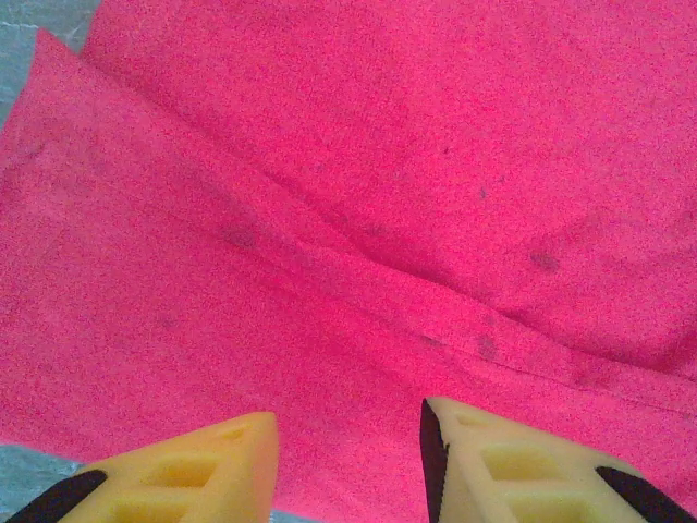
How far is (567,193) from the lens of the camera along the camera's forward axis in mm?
191

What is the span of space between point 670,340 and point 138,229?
0.815 ft

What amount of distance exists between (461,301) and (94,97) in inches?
6.36

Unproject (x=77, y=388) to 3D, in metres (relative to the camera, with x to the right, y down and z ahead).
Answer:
(-0.104, 0.049, 0.166)

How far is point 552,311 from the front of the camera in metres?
0.196

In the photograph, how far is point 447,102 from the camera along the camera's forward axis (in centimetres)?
17.7

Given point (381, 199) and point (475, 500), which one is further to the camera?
point (381, 199)

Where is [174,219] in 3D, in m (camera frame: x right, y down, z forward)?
(-0.065, -0.017, 0.164)

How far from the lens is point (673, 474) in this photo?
0.716 ft

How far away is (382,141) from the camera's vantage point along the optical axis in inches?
6.86

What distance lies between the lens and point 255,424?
8.1cm

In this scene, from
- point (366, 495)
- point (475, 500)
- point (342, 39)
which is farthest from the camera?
point (366, 495)

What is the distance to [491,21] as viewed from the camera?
6.94 inches

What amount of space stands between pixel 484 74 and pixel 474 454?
161 millimetres

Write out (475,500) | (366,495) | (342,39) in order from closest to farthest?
(475,500), (342,39), (366,495)

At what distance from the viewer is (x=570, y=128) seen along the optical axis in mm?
188

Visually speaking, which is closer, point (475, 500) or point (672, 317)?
point (475, 500)

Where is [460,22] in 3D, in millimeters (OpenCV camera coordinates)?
(48, -98, 174)

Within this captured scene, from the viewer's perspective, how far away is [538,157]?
187 mm

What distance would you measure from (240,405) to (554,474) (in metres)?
0.136

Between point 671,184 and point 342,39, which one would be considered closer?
point 342,39

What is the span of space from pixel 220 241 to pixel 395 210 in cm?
7.2

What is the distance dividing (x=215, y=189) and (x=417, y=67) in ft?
0.312
